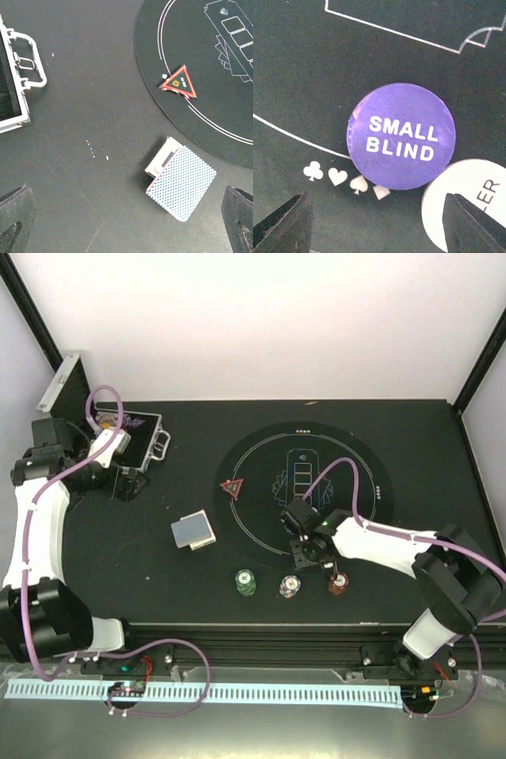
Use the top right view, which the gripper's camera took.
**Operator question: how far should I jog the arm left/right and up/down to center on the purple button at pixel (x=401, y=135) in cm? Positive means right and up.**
(1.0, 2.1)

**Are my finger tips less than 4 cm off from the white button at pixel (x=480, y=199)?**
Nope

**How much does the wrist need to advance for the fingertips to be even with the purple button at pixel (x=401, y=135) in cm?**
1.9

